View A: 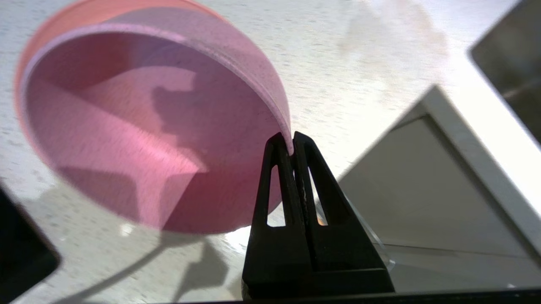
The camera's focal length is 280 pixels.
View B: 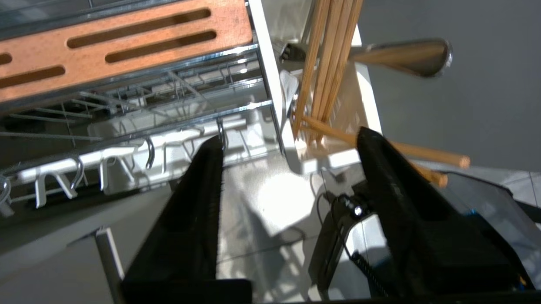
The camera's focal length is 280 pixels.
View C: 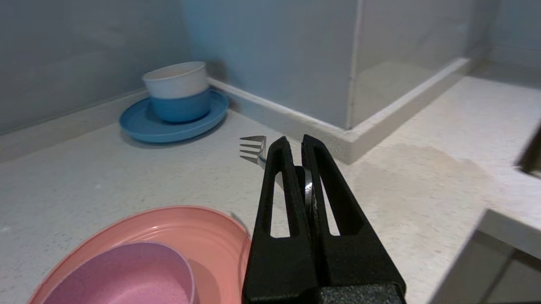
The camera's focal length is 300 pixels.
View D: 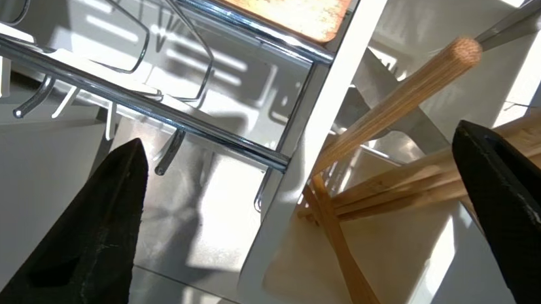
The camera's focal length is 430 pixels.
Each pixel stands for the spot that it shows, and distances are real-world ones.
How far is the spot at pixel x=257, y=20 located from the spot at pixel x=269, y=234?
Roughly 8.9 centimeters

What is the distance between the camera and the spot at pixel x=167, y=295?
Roughly 74.0 centimeters

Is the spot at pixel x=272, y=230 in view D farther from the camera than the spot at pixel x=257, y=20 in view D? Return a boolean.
True

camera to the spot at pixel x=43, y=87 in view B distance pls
Roughly 20.7 centimeters

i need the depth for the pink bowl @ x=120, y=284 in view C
Roughly 29.3 centimeters

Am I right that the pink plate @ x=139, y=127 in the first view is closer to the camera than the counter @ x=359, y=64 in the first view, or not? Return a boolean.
True

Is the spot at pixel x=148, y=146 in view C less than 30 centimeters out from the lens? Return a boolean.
False

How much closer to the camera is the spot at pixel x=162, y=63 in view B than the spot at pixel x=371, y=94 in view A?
16.4 centimeters

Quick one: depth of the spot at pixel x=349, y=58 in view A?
Roughly 38.1 centimeters

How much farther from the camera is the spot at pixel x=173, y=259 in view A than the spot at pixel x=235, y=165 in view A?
Roughly 5.9 centimeters

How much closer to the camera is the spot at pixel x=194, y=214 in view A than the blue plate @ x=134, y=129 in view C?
39.5 centimeters

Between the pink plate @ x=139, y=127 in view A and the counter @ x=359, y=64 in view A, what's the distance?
Roughly 31.6 centimeters

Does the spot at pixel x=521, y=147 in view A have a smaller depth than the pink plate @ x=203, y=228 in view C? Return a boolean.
False

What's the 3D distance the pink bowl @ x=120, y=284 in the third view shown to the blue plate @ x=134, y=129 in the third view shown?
Roughly 34.1 centimeters

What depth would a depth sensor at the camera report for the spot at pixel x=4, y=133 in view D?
Roughly 35.2 centimeters

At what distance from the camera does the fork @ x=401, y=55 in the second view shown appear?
Roughly 18.2 centimeters

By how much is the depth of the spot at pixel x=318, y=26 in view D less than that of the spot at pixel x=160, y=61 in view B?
4.8 centimeters

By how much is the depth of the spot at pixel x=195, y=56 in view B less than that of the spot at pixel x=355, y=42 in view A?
18.1 centimeters

